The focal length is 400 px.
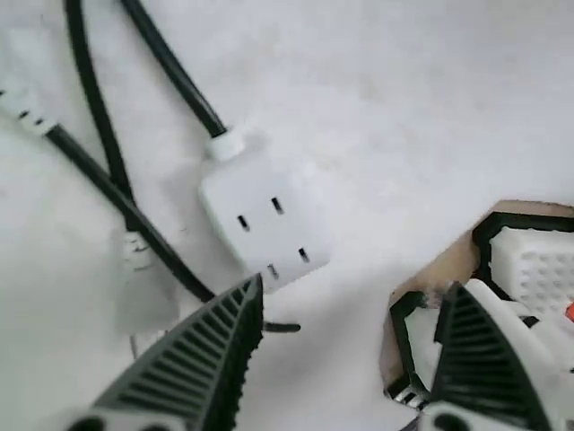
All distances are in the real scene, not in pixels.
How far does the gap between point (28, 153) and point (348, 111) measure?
0.106m

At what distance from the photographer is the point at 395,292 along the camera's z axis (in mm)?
198

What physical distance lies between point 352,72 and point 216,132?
51mm

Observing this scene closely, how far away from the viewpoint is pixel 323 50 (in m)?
0.134

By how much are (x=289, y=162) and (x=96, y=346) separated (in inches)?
4.33

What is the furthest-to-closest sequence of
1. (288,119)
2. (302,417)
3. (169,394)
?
(302,417), (288,119), (169,394)

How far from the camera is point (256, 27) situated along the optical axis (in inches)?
4.94

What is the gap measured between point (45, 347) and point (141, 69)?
4.59 inches

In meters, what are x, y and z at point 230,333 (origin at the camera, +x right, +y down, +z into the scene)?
(-0.014, 0.029, 0.102)

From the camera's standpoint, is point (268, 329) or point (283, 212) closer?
point (283, 212)

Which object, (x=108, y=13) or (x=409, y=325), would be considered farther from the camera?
(x=409, y=325)

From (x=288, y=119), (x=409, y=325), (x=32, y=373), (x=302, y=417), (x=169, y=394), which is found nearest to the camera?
(x=169, y=394)

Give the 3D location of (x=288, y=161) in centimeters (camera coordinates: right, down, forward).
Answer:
(0.1, -2.1, 14.9)

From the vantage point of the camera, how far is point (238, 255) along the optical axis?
0.495 ft

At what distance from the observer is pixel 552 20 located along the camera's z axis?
148 mm

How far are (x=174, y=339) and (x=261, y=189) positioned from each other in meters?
0.063

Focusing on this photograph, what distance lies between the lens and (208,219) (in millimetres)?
152

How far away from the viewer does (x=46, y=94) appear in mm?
120

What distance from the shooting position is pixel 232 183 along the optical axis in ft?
0.464

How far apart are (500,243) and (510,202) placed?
19mm

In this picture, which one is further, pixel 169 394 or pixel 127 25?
pixel 127 25

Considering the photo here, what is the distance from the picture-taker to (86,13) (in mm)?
113

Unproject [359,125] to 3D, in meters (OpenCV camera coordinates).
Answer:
(0.027, -0.034, 0.149)
